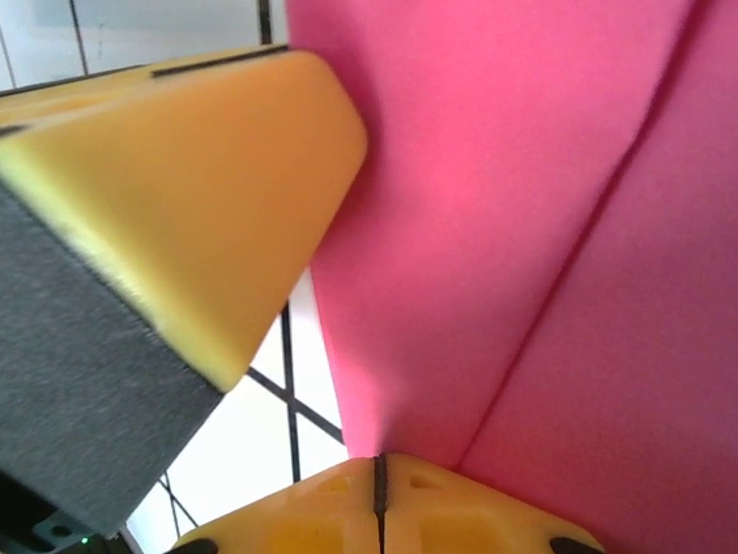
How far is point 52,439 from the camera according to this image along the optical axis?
0.060 m

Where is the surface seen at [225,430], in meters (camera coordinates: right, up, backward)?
(-0.043, -0.046, -0.154)

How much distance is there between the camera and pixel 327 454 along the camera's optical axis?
0.113 meters

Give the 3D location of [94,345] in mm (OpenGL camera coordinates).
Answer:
(-29, -7, -55)

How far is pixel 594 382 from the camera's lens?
0.203 feet

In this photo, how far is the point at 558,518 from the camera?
6.5cm

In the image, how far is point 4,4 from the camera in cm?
20.4

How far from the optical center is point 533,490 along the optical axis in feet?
0.238

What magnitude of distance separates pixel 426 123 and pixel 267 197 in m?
0.025

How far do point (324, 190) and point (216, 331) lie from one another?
0.023 metres

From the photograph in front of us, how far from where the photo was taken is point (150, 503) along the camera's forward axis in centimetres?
25.5

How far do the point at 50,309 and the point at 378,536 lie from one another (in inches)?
1.79

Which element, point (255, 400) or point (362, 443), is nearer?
point (362, 443)

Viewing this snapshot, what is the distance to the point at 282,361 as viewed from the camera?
0.117 meters

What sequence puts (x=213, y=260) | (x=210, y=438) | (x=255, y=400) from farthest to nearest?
(x=210, y=438) > (x=255, y=400) > (x=213, y=260)

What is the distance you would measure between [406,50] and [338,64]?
0.013 meters

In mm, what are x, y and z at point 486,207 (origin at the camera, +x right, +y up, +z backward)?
(15, 9, -67)

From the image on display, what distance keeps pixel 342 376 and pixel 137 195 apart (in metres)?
0.059

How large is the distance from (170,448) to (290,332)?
0.049m

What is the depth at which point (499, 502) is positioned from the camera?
0.070 meters

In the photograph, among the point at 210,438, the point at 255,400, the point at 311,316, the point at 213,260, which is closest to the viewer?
the point at 213,260

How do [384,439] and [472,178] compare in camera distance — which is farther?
[384,439]

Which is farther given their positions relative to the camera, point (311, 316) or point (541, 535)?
point (311, 316)
